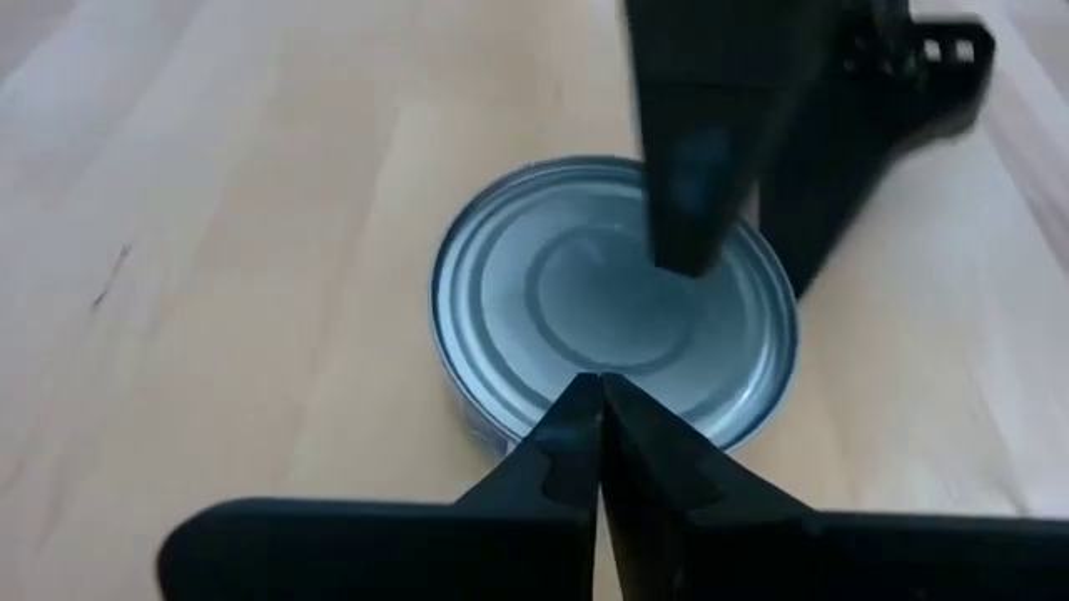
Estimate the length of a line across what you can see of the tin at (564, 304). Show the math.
Actual span ≈ 8.4 cm
Endpoints: (431, 307), (794, 301)
Span in pixels = sqrt((794 - 431)^2 + (307 - 301)^2) = 363 px
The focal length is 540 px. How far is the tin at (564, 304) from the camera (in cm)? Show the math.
Distance = focal length * actual span / span in pixels = 540 * 8.4 / 363 = 12.5 cm
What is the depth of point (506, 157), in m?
0.184
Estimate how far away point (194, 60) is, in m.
0.199
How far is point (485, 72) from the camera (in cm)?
20.7
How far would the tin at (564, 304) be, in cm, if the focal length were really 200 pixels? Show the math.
Distance = focal length * actual span / span in pixels = 200 * 8.4 / 363 = 4.6 cm
